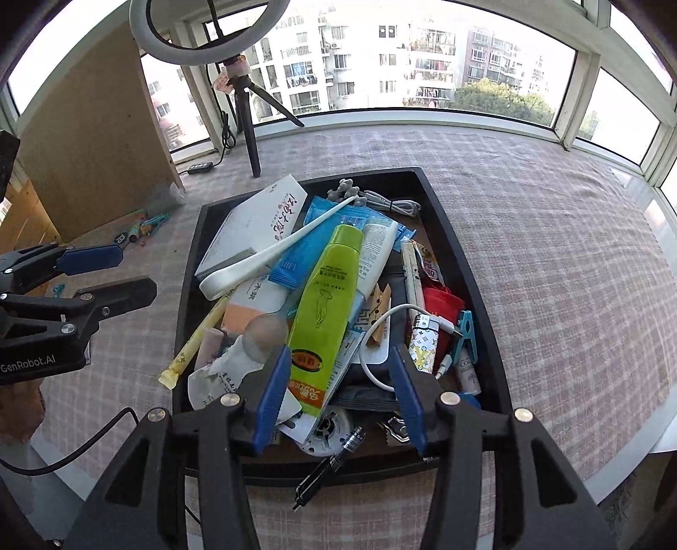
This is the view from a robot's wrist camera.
The real-world distance between the tripod @ column 245, row 114 and the white box @ column 254, row 224 is approximately 25 centimetres.
Along the camera's viewing axis, the patterned lighter @ column 423, row 343 is 20 centimetres out.
Of the yellow sachet @ column 199, row 339 and the black pen @ column 330, row 466, the camera is closer to the black pen.
Taking depth into account, the yellow sachet @ column 199, row 339 and the black pen @ column 330, row 466 are 17 centimetres apart.
